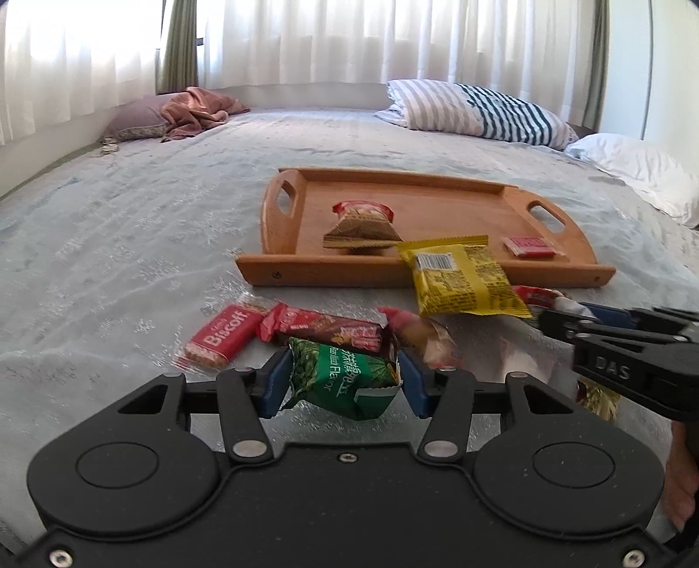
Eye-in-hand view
Say the depth of the yellow packet at (x=459, y=275). In mm, please. Roughly is fine.
~206 millimeters
camera to the bedspread at (x=109, y=271) longer than camera to the green packet at (x=345, y=380)? Answer yes or no.
yes
If I'm looking through this camera, how far away is the Biscoff biscuit at (x=221, y=339), in mm? Roughly is fine.
~191 millimeters
What's the z-distance of the small red packet at (x=529, y=247) from the camera, in mm? Roughly is fine.
~308 millimeters
Give the depth of the red bar wrapper at (x=323, y=328) relative to the camera. In mm, please. Roughly is fine.
~197 millimeters
which of the spot at (x=478, y=196) and the brown-and-red packet at (x=363, y=223) does the camera see from farther away
the spot at (x=478, y=196)
Could you estimate how far the spot at (x=584, y=279) is from the camera, in mm? Roughly is fine.
~268 millimeters
